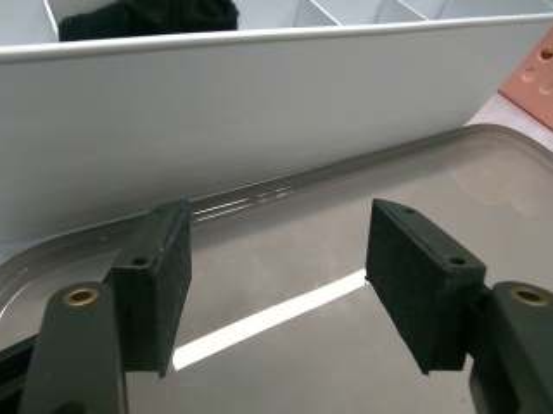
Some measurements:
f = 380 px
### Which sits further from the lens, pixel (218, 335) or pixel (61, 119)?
Pixel (218, 335)

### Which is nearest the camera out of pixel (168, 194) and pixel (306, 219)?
Pixel (168, 194)

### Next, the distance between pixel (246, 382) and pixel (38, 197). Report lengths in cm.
9.0 centimetres

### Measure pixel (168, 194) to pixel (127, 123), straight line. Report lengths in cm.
4.2 centimetres

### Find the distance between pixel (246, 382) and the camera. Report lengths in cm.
12.0 centimetres

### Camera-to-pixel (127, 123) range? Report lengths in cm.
10.8 centimetres

